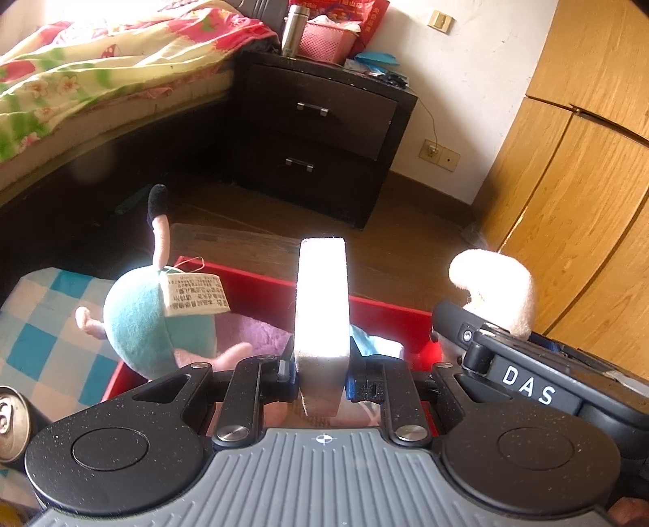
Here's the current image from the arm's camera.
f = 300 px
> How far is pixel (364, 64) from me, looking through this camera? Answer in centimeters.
84.4 cm.
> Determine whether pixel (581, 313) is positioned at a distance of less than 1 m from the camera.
Yes.
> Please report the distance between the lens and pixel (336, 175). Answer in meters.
About 0.913 m.
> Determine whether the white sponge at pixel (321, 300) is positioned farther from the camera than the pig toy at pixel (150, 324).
No.
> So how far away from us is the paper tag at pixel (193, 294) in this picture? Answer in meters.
Approximately 0.166 m.
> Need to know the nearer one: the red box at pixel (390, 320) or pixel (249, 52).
the red box at pixel (390, 320)
